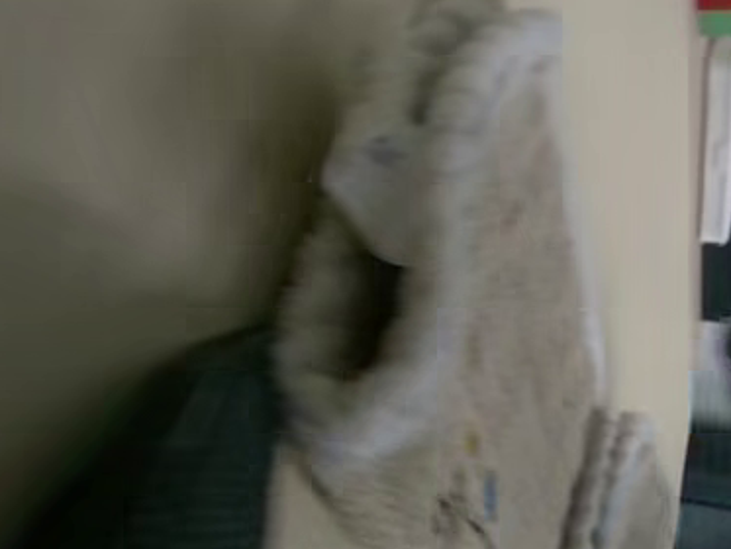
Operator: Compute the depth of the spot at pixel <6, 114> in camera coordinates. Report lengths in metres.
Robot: 0.067m
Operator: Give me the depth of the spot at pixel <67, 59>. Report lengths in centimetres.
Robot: 7.0cm
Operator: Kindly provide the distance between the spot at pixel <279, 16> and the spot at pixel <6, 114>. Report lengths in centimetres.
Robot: 3.7cm
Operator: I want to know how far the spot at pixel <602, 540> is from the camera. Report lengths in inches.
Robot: 9.4in
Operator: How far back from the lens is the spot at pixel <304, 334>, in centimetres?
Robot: 8.9cm
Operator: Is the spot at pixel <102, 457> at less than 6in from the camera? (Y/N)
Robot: Y
